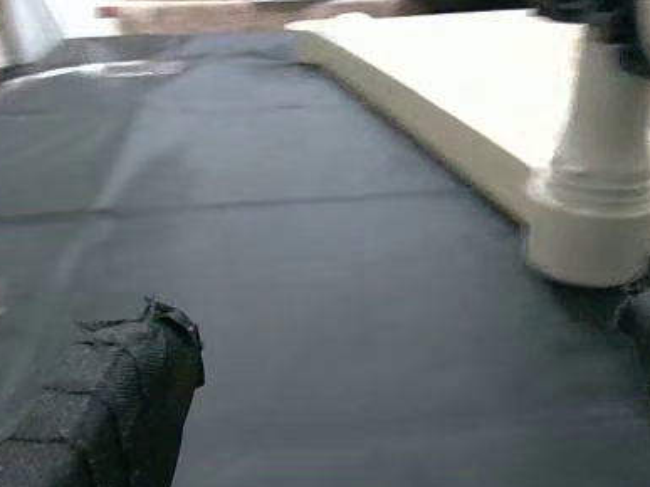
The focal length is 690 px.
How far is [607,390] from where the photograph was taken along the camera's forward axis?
0.223 metres

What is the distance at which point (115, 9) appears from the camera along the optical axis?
1166 millimetres

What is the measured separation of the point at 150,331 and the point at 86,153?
407mm

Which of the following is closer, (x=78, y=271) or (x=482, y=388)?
(x=482, y=388)

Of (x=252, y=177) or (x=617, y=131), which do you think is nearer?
(x=617, y=131)

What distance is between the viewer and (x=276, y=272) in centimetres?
30.8

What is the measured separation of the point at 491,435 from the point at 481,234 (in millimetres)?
148

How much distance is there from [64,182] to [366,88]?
0.874 feet

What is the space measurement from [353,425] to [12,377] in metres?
0.123

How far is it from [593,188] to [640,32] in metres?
0.064

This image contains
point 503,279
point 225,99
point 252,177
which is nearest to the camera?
point 503,279

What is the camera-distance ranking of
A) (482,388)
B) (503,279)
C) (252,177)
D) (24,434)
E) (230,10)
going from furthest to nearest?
(230,10)
(252,177)
(503,279)
(482,388)
(24,434)

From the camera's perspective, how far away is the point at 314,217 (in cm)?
36.2

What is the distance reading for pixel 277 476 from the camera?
196mm

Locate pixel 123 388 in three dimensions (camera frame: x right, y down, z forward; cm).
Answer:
(-2.3, 1.6, 7.7)

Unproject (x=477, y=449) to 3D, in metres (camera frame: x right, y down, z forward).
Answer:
(0.046, 0.063, 0.202)

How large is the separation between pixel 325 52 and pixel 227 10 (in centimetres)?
57.5

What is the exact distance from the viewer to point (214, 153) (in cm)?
46.0

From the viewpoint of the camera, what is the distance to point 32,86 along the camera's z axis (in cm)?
64.7

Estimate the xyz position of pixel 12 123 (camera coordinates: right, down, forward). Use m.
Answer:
(-0.238, -0.091, 0.535)

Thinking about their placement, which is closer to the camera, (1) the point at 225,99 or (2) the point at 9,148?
(2) the point at 9,148

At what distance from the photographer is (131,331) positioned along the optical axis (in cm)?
8.8

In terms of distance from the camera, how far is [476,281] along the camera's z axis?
0.294m
